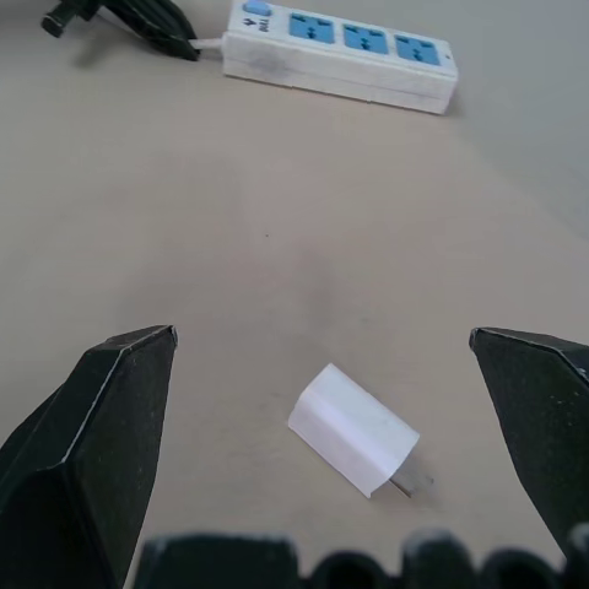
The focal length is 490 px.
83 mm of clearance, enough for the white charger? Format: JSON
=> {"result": true}
